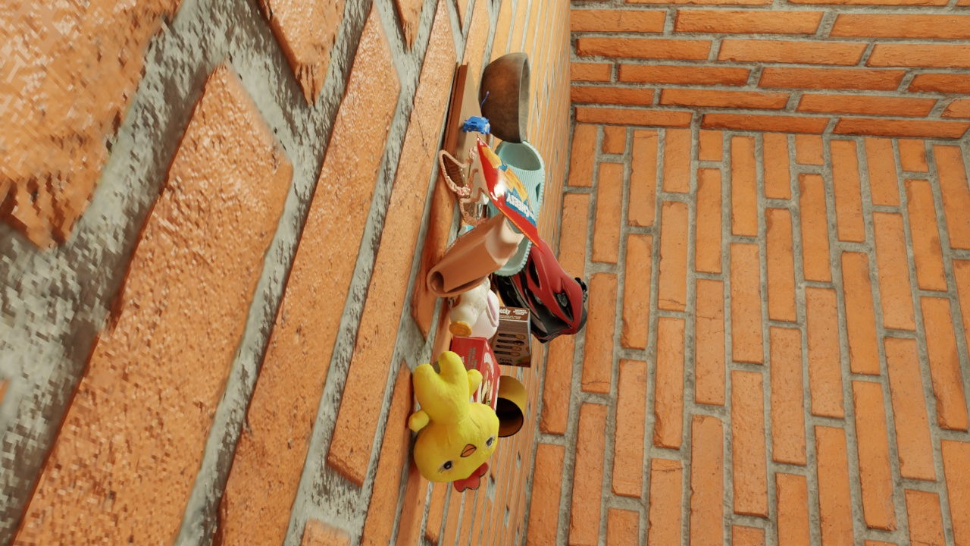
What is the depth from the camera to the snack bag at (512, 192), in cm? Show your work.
Edges: (476, 144), (540, 245)
Actual size parallel to the image plane: about 16.8 cm
Apparent size = sqrt((540 - 476)^2 + (245 - 144)^2) = 120 px
Focal length: about 700 px
Depth = focal length * actual size / apparent size = 700 * 16.8 / 120 = 98.0 cm
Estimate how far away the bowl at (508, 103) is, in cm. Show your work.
Edges: (508, 53), (508, 142)
Actual size parallel to the image plane: about 16.2 cm
Apparent size = 142 - 53 = 89 px
Depth = focal length * actual size / apparent size = 700 * 16.2 / 89 = 127.4 cm
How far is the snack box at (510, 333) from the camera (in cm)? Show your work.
Edges: (510, 306), (510, 365)
Actual size parallel to the image plane: about 12.2 cm
Apparent size = 365 - 306 = 59 px
Depth = focal length * actual size / apparent size = 700 * 12.2 / 59 = 144.7 cm
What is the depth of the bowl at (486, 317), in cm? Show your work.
Edges: (494, 292), (473, 337)
Actual size parallel to the image plane: about 9.2 cm
Apparent size = sqrt((494 - 473)^2 + (337 - 292)^2) = 50 px
Depth = focal length * actual size / apparent size = 700 * 9.2 / 50 = 128.8 cm
